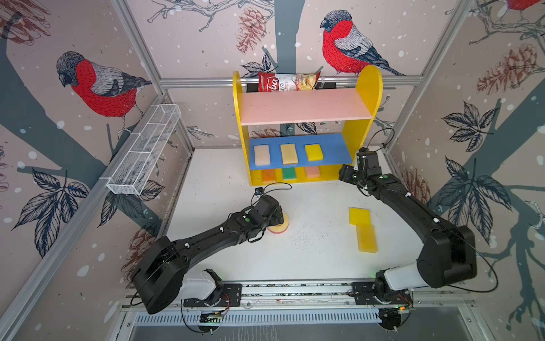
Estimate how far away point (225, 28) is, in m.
0.813
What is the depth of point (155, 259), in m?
0.432
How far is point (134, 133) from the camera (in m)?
0.787
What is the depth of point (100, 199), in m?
0.606
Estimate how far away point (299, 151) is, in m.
1.004
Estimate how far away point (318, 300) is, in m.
0.737
